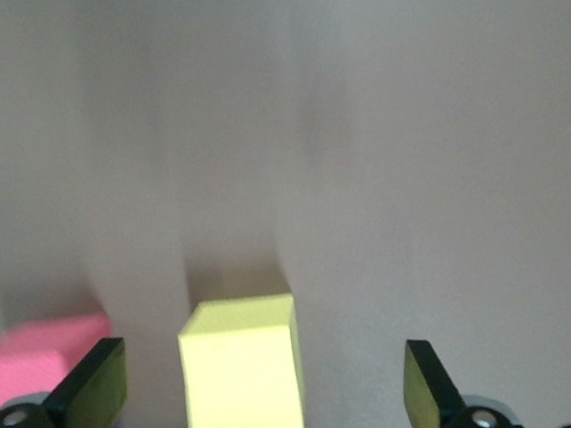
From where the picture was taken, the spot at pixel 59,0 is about 29.7 cm away.
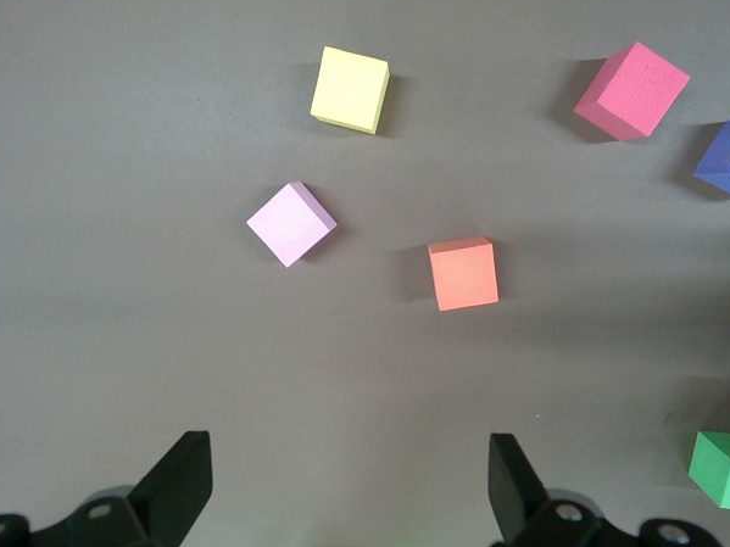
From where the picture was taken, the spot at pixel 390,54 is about 49.0 cm away.
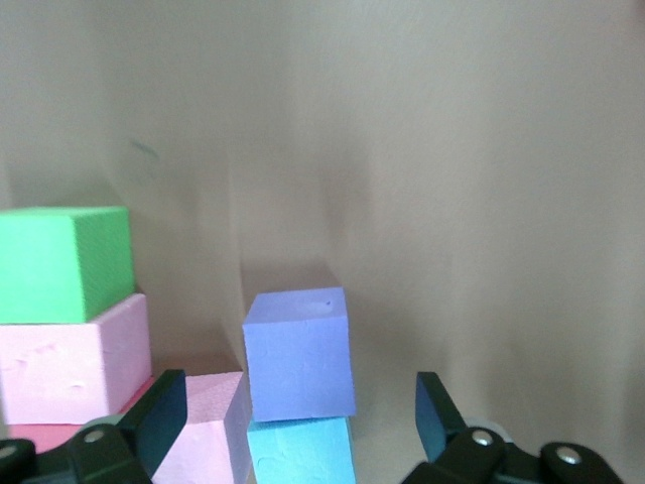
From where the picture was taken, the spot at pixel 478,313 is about 27.5 cm away.
